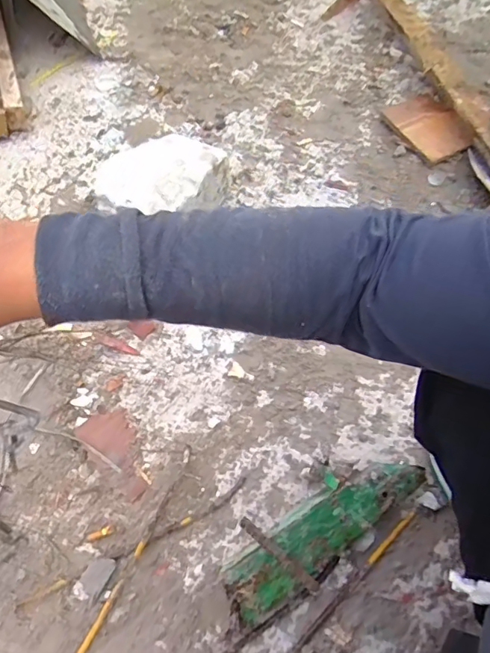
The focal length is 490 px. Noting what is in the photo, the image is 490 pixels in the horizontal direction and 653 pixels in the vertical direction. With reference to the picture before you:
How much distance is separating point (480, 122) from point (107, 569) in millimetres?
1045

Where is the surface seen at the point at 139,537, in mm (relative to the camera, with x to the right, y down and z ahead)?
(-140, 280, 652)

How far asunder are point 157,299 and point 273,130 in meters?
0.81

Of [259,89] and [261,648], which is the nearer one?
[261,648]

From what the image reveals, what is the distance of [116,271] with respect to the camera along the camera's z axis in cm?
27.3

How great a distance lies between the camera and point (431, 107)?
1.00 metres

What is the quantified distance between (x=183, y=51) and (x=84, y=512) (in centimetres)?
97.1

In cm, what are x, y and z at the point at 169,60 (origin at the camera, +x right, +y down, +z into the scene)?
(-16.7, -58.6, 108.3)

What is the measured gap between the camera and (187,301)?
29.8 cm

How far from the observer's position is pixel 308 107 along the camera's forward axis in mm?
1033

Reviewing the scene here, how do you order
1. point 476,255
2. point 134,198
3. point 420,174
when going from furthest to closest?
point 420,174
point 134,198
point 476,255

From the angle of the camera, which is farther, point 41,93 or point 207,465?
point 41,93

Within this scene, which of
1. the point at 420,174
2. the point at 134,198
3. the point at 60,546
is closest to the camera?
the point at 60,546

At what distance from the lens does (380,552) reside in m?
0.64

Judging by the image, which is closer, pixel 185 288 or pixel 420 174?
pixel 185 288

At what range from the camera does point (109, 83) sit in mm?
1075

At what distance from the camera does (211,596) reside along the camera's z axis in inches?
24.52

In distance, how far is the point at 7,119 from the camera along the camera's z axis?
959mm

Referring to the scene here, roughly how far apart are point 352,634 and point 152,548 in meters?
0.27

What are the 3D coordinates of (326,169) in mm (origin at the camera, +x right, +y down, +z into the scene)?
(158, -304, 948)

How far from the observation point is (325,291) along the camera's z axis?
12.33 inches

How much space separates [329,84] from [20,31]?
2.393ft

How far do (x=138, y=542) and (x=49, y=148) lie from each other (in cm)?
77.8
